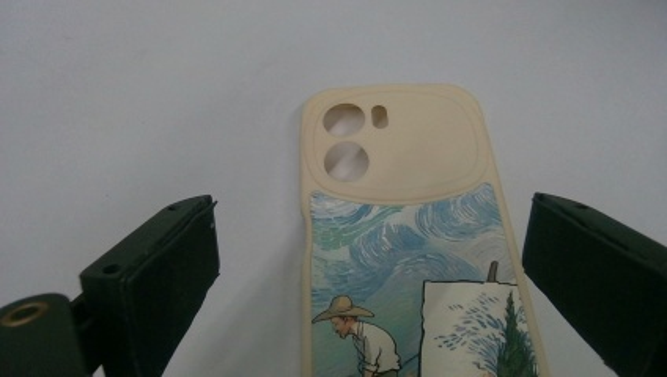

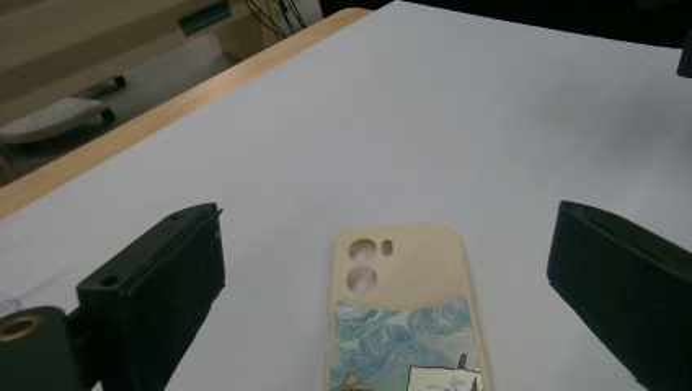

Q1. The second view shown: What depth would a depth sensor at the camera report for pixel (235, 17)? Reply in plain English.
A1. Pixel (235, 17) lies at roughly 1439 mm from the camera.

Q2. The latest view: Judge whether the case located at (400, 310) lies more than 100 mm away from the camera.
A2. Yes.

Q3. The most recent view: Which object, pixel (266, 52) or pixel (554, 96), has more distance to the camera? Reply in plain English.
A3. Out of pixel (266, 52) and pixel (554, 96), the one further from the camera is pixel (266, 52).

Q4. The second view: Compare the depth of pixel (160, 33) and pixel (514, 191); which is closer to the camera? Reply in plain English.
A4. Of pixel (160, 33) and pixel (514, 191), nearest the camera position is pixel (514, 191).

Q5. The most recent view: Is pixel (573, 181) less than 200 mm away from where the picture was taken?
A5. No.

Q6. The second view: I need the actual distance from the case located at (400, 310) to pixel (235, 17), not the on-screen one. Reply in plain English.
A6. Measured in 3D, the distance from the case located at (400, 310) to pixel (235, 17) is 1553 mm.

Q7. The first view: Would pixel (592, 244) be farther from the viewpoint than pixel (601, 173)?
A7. No.

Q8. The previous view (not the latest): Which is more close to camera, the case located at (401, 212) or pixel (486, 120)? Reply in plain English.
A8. Of pixel (486, 120) and the case located at (401, 212), the one nearer the lens is the case located at (401, 212).

